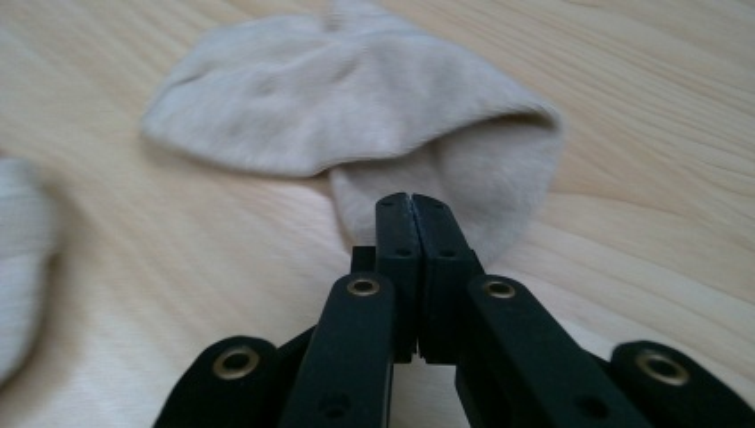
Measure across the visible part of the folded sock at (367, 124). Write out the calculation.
True size: about 12.1 cm
Endpoints: (201, 41), (534, 208)
Apparent size = sqrt((534 - 201)^2 + (208 - 41)^2) = 373 px
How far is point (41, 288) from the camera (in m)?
0.094
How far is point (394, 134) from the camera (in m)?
0.105
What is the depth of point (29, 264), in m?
0.091
